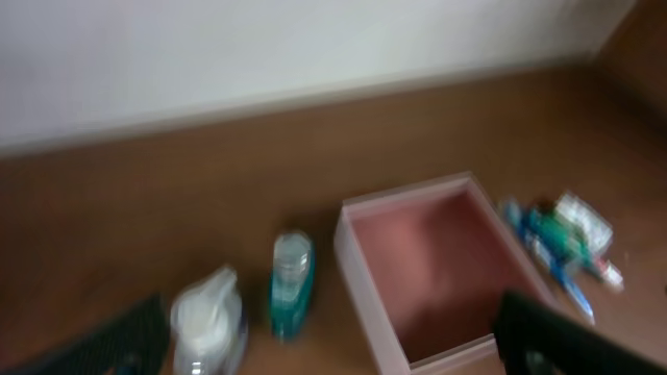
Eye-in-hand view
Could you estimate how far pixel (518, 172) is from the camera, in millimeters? 613 millimeters
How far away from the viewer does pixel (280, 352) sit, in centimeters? 39.4 centimeters
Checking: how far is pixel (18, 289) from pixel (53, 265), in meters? 0.040 meters
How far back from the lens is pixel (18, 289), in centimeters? 40.1 centimeters
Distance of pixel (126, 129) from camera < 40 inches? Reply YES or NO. YES
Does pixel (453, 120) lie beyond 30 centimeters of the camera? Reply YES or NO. YES
